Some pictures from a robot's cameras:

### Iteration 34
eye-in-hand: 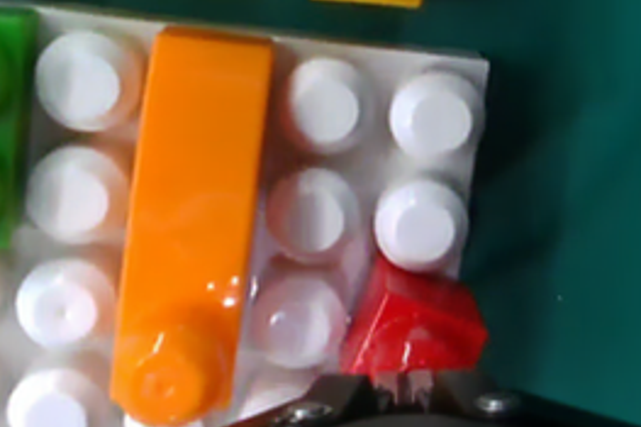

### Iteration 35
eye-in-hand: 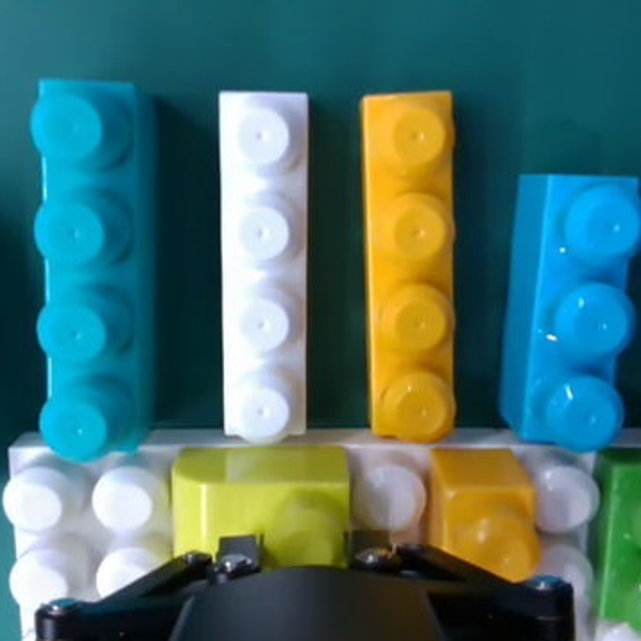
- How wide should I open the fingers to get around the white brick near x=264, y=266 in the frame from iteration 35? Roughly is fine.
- roughly 31 millimetres
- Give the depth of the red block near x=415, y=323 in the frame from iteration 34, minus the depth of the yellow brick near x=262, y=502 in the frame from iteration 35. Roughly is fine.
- 49 millimetres
